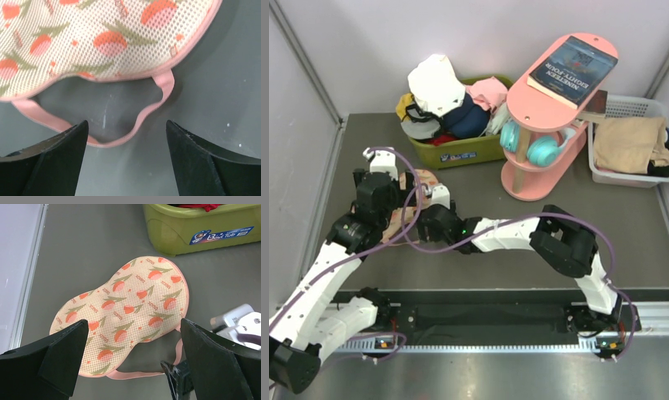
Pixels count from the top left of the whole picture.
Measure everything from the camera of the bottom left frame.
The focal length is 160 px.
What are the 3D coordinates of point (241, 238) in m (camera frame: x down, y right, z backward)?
(-0.138, 0.236, -0.340)

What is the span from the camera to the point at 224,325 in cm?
15.7

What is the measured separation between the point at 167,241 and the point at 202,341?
0.283 metres

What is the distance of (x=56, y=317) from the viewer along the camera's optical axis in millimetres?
349

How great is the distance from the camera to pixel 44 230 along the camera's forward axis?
1.534 ft

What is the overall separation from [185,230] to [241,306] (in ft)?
0.593

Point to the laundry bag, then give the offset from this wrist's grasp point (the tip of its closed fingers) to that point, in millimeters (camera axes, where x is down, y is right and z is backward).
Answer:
(130, 310), offset (-3, -5, -174)

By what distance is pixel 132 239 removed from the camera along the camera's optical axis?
42.5 centimetres

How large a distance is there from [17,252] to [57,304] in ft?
0.671

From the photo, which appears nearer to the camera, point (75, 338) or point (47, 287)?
point (75, 338)

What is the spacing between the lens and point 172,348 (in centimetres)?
34.3

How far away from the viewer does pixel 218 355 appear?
0.264ft

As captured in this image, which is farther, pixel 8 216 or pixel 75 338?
pixel 8 216

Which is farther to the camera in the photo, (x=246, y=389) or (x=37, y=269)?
(x=37, y=269)

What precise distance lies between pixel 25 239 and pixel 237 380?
0.587 m

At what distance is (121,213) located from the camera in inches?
17.85

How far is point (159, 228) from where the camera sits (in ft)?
1.003

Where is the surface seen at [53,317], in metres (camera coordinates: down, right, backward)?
(0.039, -0.194, -0.389)
